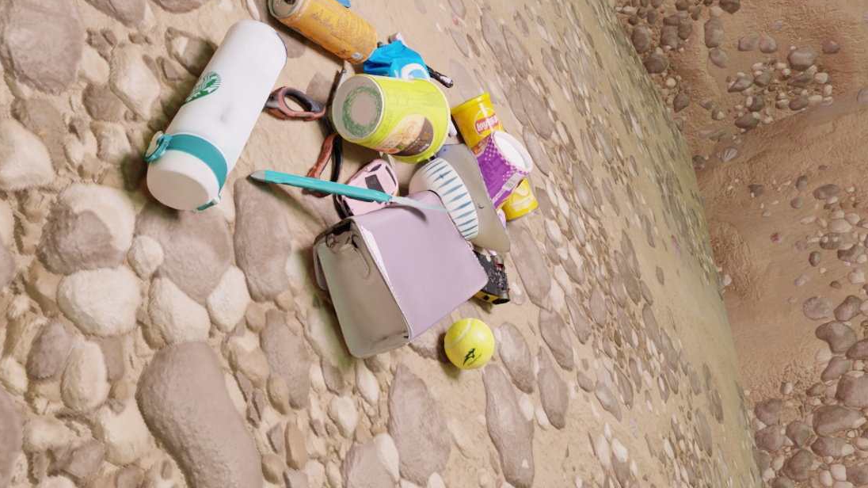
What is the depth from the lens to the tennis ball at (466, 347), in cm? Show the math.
Edge pixels: (469, 317), (469, 370)
Physical size across the line of sight: about 6.8 cm
Size in the image = 370 - 317 = 53 px
Focal length: about 730 px
Distance = focal length * physical size / size in the image = 730 * 6.8 / 53 = 93.7 cm
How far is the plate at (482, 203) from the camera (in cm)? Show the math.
Edge pixels: (451, 143), (497, 252)
Physical size across the line of sight: about 16.5 cm
Size in the image = sqrt((497 - 451)^2 + (252 - 143)^2) = 118 px
Distance = focal length * physical size / size in the image = 730 * 16.5 / 118 = 102.1 cm
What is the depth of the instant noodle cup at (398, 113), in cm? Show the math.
Edge pixels: (331, 118), (450, 118)
Physical size across the line of sight: about 14.6 cm
Size in the image = 450 - 331 = 119 px
Distance = focal length * physical size / size in the image = 730 * 14.6 / 119 = 89.6 cm
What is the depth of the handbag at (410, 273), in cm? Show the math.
Edge pixels: (332, 304), (468, 243)
Physical size across the line of sight: about 16.9 cm
Size in the image = sqrt((468 - 332)^2 + (304 - 243)^2) = 149 px
Distance = focal length * physical size / size in the image = 730 * 16.9 / 149 = 82.8 cm
